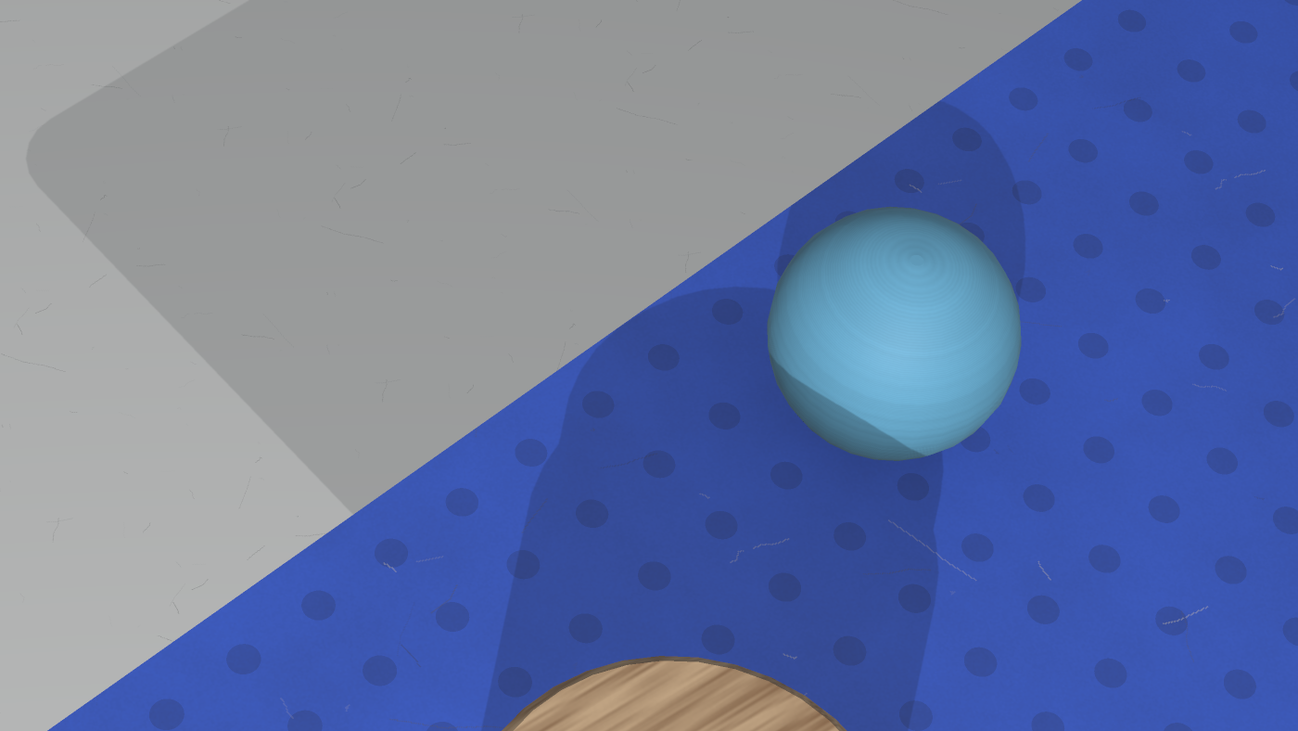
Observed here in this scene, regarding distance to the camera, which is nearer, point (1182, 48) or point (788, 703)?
point (788, 703)

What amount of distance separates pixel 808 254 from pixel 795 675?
92 millimetres

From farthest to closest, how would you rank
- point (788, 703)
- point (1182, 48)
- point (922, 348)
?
point (1182, 48), point (922, 348), point (788, 703)

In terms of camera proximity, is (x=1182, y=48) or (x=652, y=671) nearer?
(x=652, y=671)

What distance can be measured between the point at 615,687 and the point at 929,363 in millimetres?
157

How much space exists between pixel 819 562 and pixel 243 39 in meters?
0.995

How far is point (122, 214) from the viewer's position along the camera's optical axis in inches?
60.84

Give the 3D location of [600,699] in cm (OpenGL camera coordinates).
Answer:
(-0.8, -5.7, -52.1)

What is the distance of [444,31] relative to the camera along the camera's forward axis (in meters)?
1.634

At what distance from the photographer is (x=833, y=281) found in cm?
66.0

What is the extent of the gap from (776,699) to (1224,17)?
12.68 inches

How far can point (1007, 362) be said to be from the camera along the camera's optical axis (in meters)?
0.667

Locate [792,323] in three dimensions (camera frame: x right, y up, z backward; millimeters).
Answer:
(31, 9, -665)

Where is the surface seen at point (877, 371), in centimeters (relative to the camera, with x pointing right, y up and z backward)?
(4.9, -0.1, -65.4)

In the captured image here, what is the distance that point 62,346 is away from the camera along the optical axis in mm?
1498

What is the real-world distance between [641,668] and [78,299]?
1032 millimetres

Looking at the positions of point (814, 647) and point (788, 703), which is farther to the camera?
point (814, 647)

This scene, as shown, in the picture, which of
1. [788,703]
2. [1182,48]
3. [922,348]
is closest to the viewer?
[788,703]

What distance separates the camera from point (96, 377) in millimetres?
1490

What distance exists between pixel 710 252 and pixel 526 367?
0.122m

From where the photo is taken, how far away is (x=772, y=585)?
675 millimetres

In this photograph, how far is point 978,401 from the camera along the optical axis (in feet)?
2.179

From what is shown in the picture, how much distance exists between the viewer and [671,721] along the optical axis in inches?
20.49
